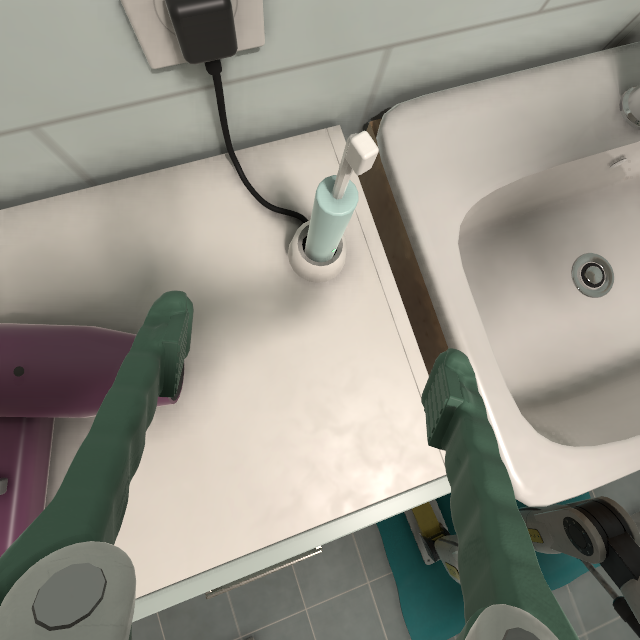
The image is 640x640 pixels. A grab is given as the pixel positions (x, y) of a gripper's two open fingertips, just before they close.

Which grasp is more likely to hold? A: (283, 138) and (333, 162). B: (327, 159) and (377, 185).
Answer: B

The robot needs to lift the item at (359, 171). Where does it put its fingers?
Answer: [[319, 166], [382, 188]]

